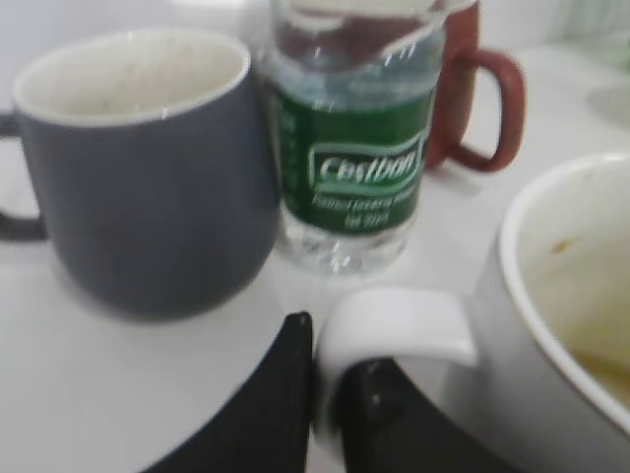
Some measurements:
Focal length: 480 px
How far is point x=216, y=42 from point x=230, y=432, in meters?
About 0.156 m.
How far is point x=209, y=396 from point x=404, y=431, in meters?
About 0.107 m.
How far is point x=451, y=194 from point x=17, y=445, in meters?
About 0.206 m.
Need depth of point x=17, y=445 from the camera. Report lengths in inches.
About 5.9 in.
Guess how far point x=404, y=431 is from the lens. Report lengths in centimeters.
About 7.1 cm.
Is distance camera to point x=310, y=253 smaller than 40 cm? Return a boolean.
True
